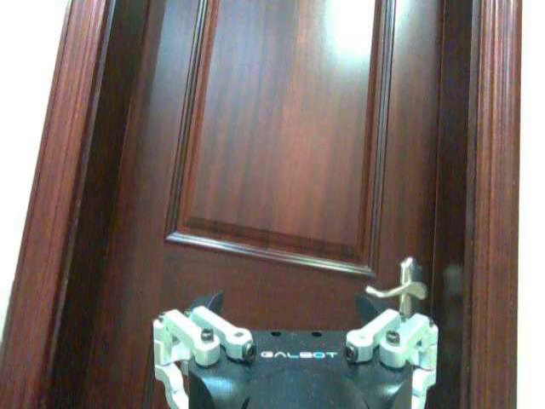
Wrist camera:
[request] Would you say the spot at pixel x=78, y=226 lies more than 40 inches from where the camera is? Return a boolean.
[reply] False
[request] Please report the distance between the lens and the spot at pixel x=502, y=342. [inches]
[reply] 17.5 inches.
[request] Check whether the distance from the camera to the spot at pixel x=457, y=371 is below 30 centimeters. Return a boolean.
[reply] False
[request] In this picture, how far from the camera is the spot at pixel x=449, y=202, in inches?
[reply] 21.3 inches.
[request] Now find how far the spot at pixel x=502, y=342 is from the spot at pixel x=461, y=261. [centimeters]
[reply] 10.9 centimeters.
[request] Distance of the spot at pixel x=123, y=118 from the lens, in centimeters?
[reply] 57.1 centimeters.
